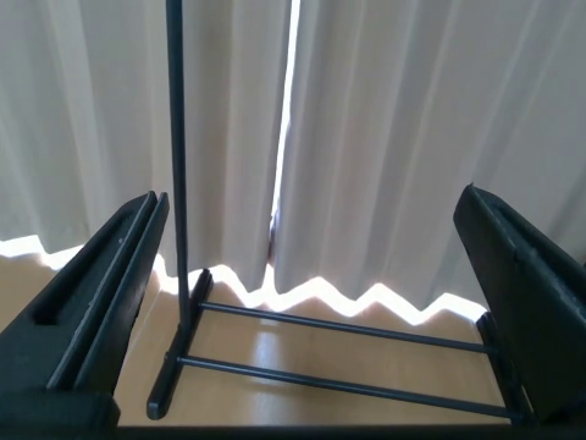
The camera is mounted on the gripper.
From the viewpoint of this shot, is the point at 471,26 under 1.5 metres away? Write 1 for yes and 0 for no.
1

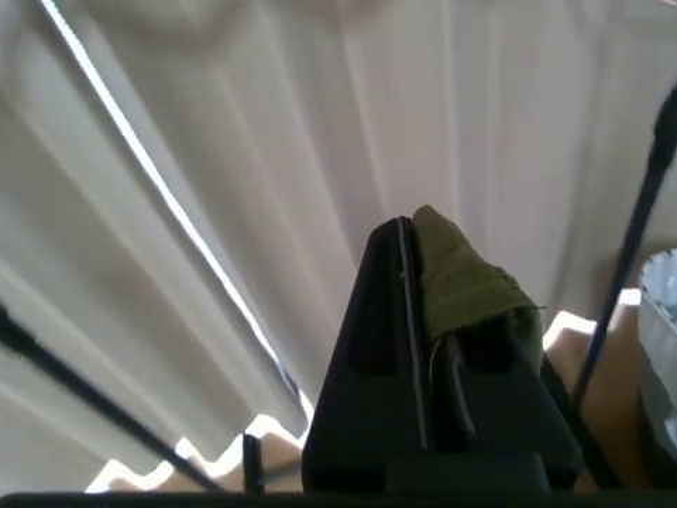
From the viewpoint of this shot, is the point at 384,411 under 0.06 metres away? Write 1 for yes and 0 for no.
0

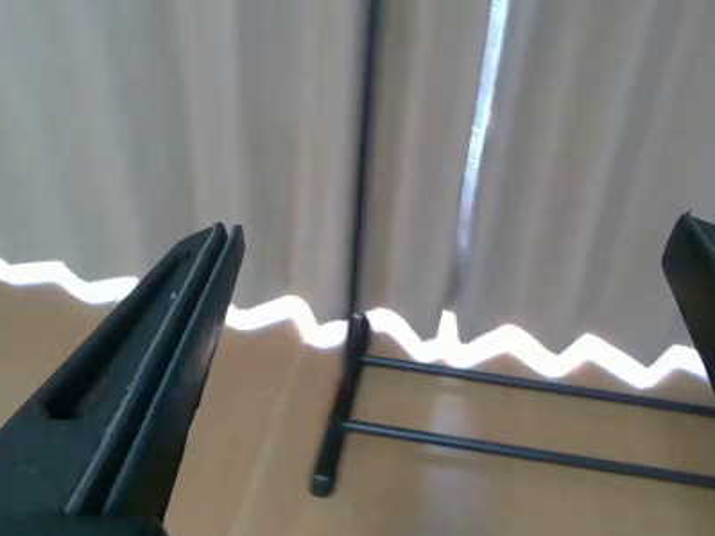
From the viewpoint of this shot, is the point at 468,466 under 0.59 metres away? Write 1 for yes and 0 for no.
0

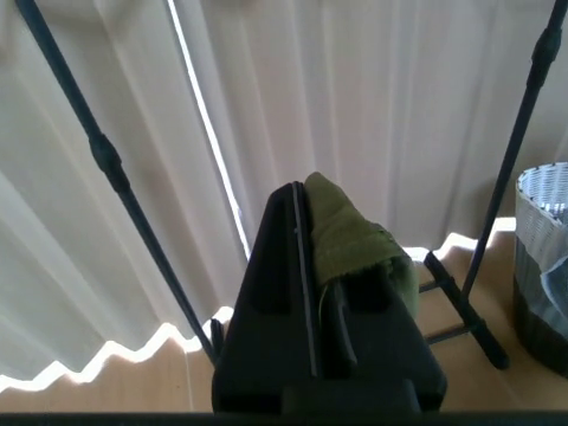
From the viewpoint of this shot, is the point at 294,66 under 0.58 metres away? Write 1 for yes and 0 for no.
0

